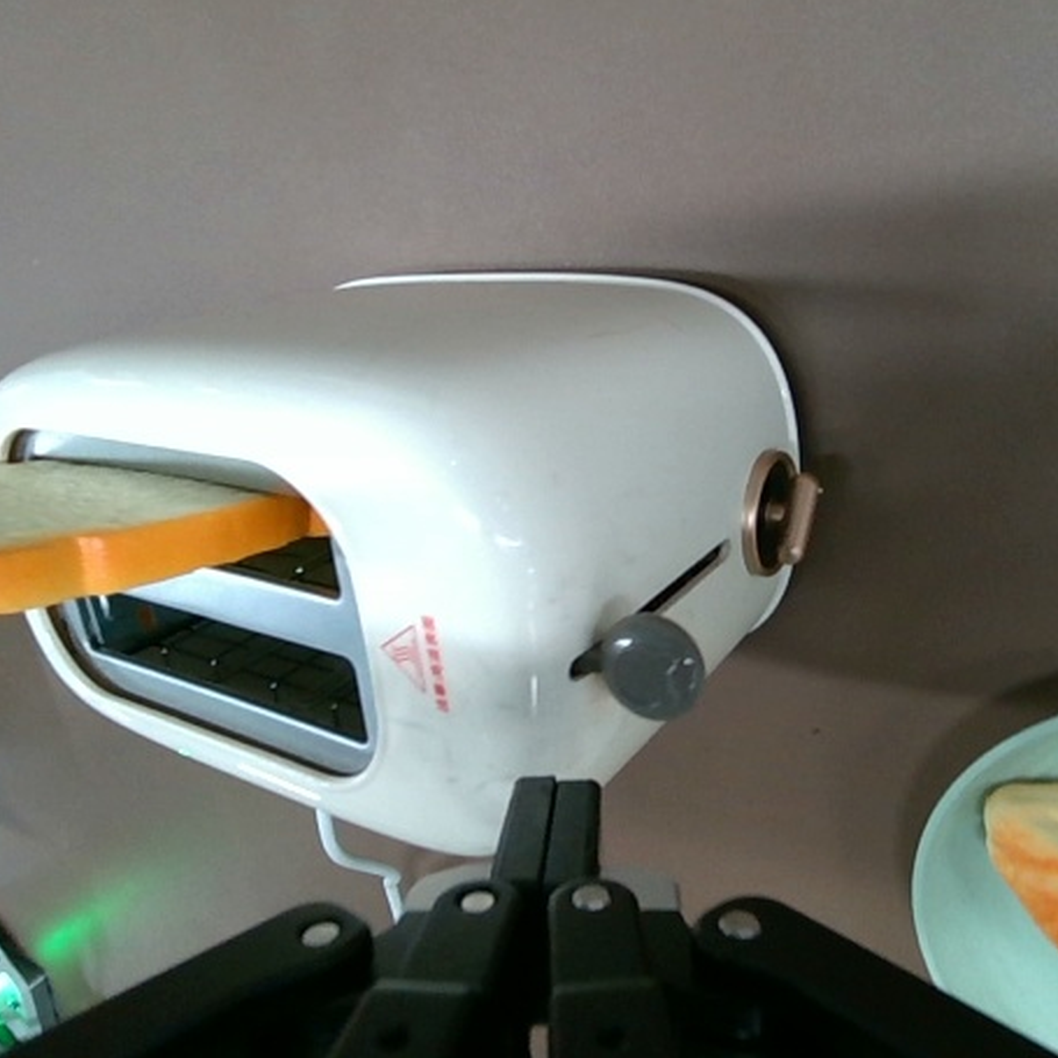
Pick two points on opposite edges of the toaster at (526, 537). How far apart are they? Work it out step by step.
Physical size ~ 25.5 cm
Endpoints: (46, 660), (797, 469)
Apparent size = sqrt((797 - 46)**2 + (660 - 469)**2) = 775 px
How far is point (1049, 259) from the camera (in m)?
0.253
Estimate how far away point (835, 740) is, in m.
0.340
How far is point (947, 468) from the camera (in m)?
0.286
